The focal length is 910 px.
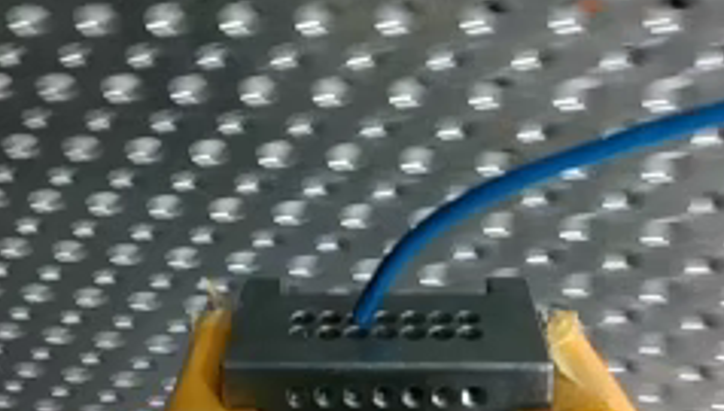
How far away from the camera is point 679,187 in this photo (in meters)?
0.222

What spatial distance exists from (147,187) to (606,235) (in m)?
0.130

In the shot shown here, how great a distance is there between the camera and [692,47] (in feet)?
0.655

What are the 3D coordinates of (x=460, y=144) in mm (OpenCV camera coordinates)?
(25, -15, 230)

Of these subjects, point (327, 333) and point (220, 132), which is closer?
point (327, 333)

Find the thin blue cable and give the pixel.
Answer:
[634,135]

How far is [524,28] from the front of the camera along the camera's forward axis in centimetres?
20.7

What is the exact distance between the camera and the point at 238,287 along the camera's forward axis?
11.20 inches

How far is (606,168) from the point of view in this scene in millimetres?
224

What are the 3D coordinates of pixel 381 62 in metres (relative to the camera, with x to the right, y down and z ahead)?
(0.005, -0.035, 0.221)

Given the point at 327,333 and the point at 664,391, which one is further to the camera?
the point at 664,391

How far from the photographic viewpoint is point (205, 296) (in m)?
0.291

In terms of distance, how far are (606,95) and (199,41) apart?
0.101m

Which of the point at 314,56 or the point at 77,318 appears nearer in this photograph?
the point at 314,56

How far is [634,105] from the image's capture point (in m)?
0.212

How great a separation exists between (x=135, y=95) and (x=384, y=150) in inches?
2.73

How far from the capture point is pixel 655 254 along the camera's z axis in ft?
0.774
